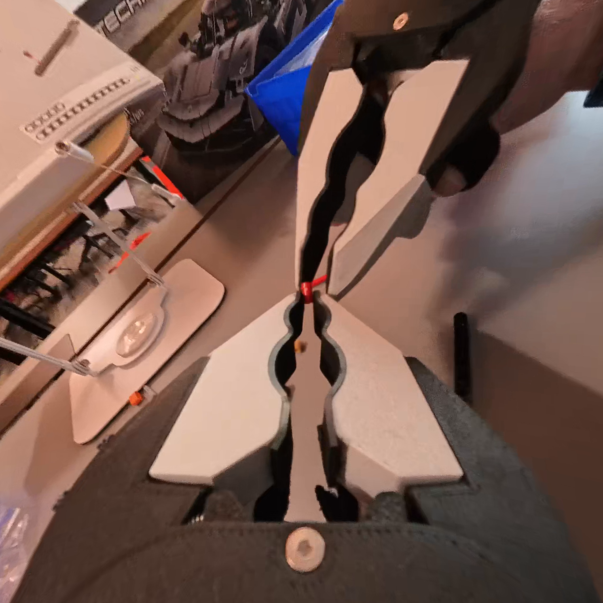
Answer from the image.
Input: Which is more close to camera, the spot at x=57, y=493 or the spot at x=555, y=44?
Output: The spot at x=555, y=44
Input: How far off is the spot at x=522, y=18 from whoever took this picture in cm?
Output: Approximately 11.2 cm
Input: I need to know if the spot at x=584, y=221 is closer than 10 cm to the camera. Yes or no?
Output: No
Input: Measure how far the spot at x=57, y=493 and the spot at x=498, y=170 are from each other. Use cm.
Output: Approximately 48.7 cm
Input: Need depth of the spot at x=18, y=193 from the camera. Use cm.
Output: Approximately 25.9 cm
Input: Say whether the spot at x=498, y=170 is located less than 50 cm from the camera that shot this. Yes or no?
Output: Yes
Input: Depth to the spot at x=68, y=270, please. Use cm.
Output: Approximately 406.3 cm
